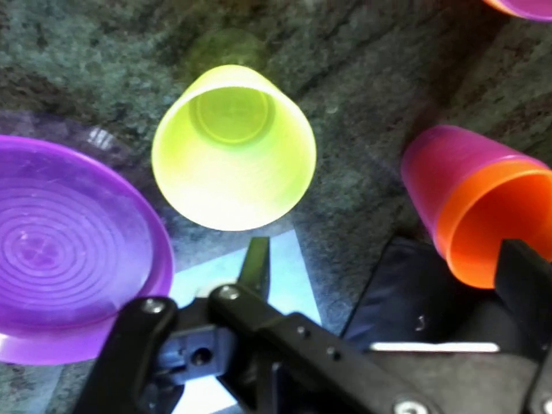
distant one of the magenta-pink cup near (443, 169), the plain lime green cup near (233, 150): The plain lime green cup
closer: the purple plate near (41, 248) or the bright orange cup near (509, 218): The bright orange cup
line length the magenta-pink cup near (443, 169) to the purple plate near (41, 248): 27.3 centimetres
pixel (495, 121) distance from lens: 30.1 centimetres
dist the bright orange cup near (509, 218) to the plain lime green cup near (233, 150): 18.2 centimetres
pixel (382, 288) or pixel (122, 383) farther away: Pixel (382, 288)
